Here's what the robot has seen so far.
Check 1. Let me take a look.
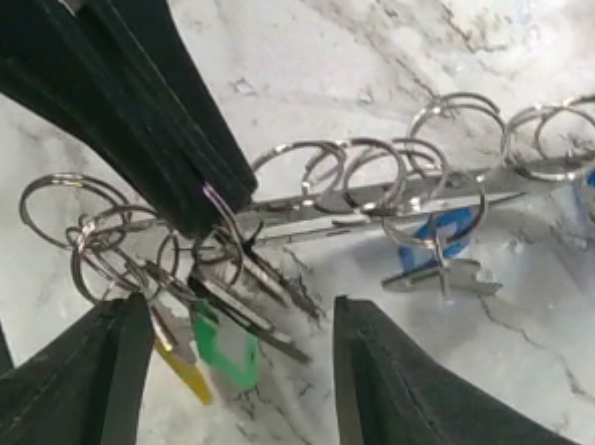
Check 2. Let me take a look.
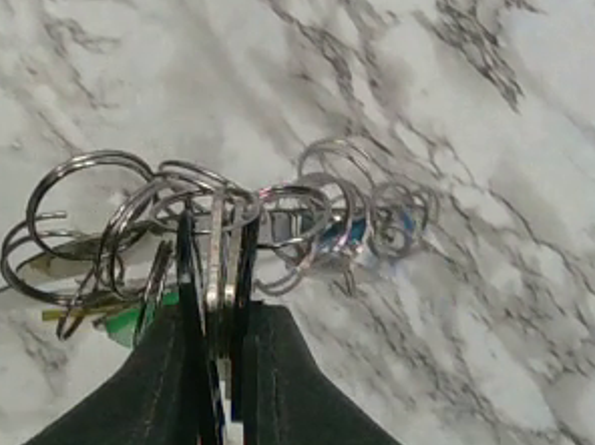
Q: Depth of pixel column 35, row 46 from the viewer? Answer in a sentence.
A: It's 36.9 centimetres away.
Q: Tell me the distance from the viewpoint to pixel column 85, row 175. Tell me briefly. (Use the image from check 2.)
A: 36.7 centimetres from the camera.
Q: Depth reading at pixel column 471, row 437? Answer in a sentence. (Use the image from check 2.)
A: It's roughly 39.0 centimetres from the lens.
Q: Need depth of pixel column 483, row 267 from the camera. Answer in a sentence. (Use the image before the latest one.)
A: The camera is 24.8 centimetres from pixel column 483, row 267.
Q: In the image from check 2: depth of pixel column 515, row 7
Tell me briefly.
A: About 42.3 centimetres.
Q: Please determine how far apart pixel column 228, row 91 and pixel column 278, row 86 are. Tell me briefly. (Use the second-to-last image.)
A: About 1.9 centimetres apart.
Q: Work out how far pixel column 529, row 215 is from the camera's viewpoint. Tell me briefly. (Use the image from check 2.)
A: 41.1 centimetres, roughly.
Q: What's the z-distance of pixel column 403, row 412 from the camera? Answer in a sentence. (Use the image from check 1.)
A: Pixel column 403, row 412 sits about 8.9 centimetres away.
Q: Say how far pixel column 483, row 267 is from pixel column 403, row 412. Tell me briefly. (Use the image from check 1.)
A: About 16.6 centimetres apart.
